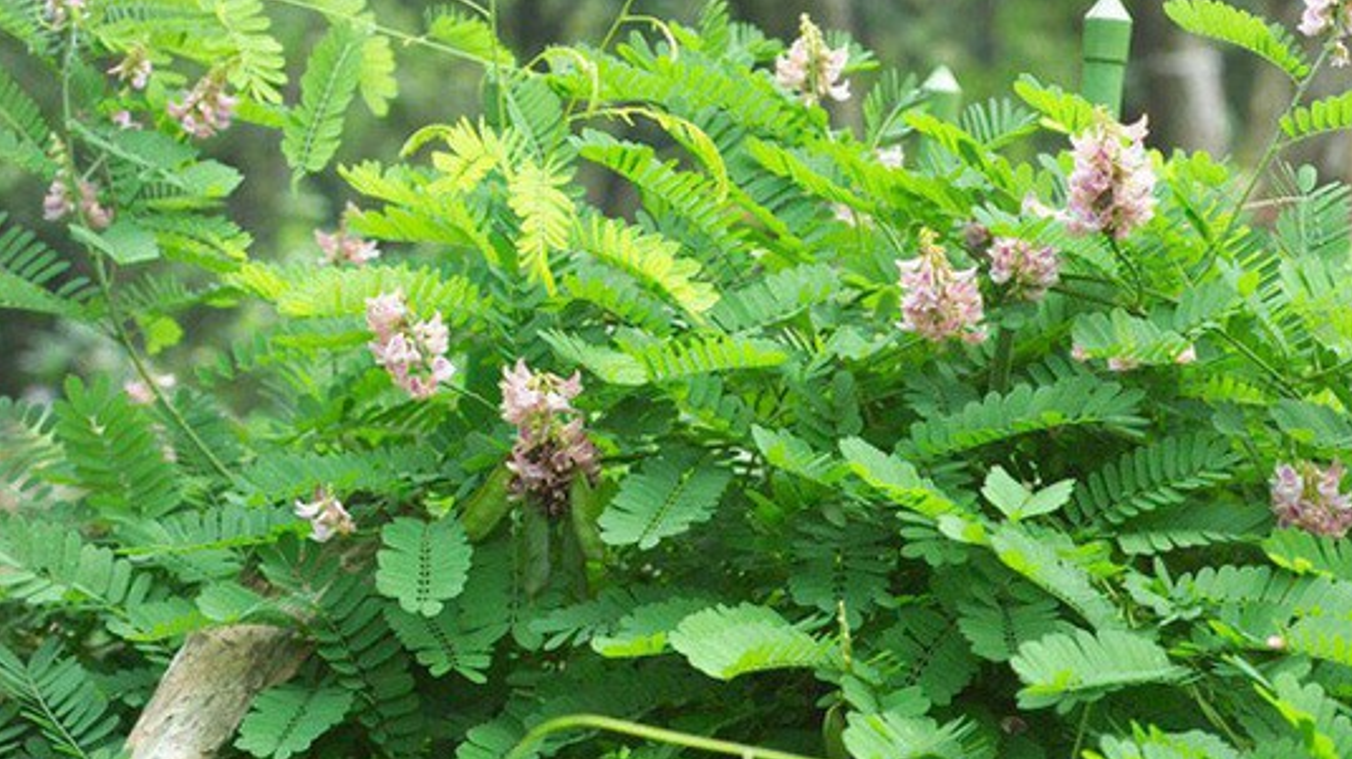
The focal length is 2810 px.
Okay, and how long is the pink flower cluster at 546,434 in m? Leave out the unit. 0.07
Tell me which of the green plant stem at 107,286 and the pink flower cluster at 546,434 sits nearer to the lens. pink flower cluster
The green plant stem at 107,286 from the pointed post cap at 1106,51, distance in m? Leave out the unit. 0.52
